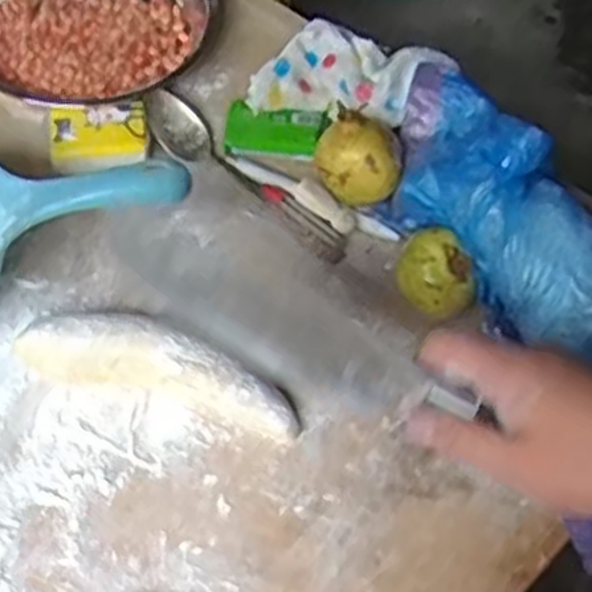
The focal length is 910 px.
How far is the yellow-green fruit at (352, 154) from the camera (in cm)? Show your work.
Opposite edges: (353, 111), (353, 209)
True span ≈ 6.9 cm
Apparent span = 209 - 111 = 98 px
Depth = focal length * true span / apparent span = 910 * 6.9 / 98 = 64.1 cm
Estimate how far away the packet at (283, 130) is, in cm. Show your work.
Opposite edges: (225, 121), (321, 136)
True span ≈ 7.4 cm
Apparent span = sqrt((321 - 225)^2 + (136 - 121)^2) = 97 px
Depth = focal length * true span / apparent span = 910 * 7.4 / 97 = 69.4 cm
